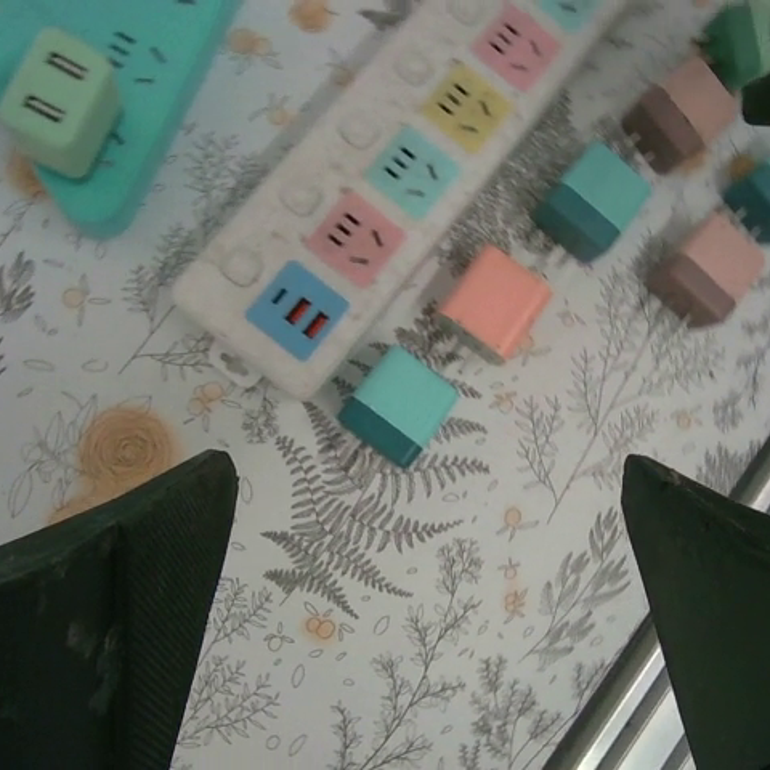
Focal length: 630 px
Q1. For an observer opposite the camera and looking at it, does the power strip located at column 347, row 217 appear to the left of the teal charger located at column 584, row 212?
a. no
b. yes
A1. a. no

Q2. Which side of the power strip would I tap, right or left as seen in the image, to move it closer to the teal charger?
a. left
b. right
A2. a. left

